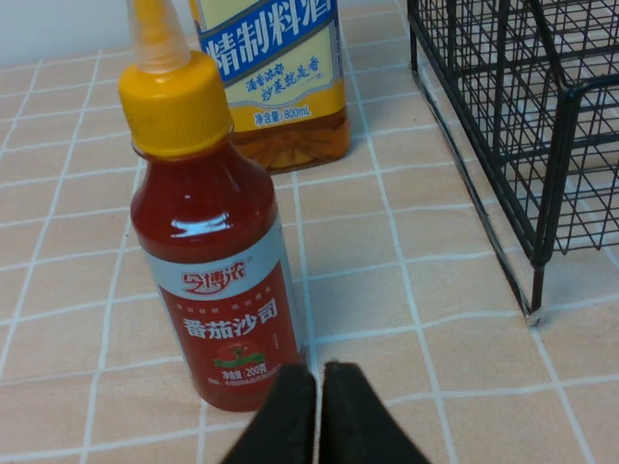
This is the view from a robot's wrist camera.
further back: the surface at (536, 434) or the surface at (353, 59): surface at (353, 59)
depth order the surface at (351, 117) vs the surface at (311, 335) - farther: surface at (351, 117)
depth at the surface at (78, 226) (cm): 38.3
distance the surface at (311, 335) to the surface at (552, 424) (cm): 10.5
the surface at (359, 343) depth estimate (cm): 29.6
